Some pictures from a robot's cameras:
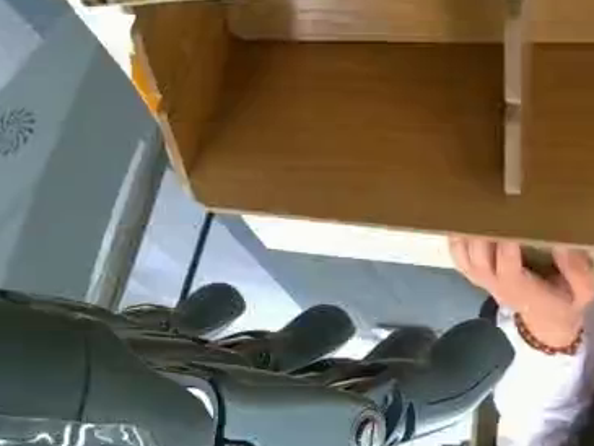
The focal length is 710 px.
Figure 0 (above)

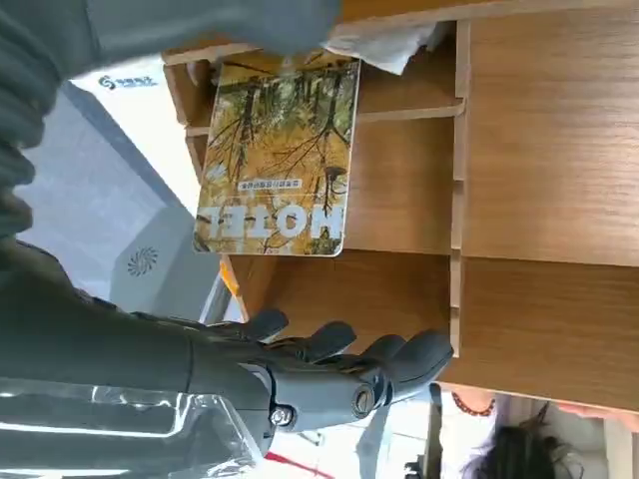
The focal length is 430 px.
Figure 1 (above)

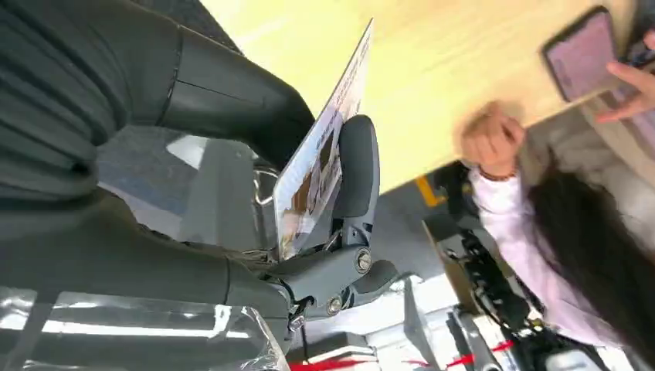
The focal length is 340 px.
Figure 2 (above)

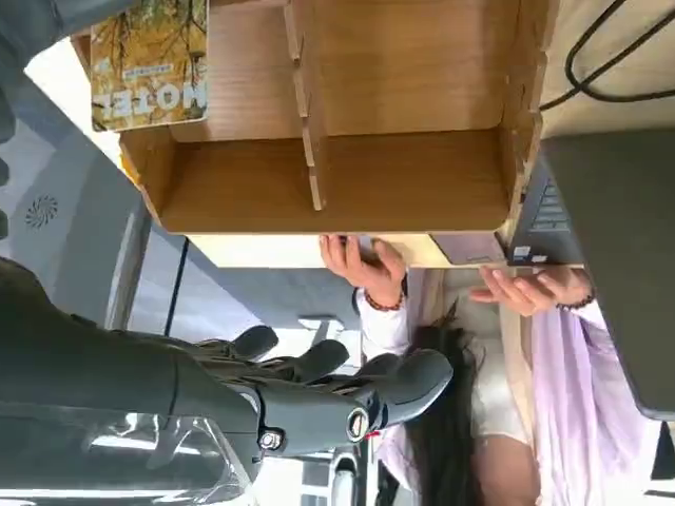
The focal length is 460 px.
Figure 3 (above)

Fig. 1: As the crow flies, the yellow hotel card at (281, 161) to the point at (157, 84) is 0.4 ft.
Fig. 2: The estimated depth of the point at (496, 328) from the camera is 5.5 ft.
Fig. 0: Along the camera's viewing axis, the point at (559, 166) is 0.6 ft out.
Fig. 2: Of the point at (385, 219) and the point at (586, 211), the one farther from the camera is the point at (385, 219).
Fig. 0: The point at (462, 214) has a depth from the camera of 0.6 ft.
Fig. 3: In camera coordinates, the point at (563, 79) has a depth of 1.0 ft.
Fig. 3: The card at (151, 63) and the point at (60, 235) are 3.6 ft apart.
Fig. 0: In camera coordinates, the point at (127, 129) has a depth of 4.3 ft.
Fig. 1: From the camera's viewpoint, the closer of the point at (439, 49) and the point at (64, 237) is the point at (439, 49).
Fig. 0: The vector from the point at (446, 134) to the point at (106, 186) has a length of 3.8 ft.
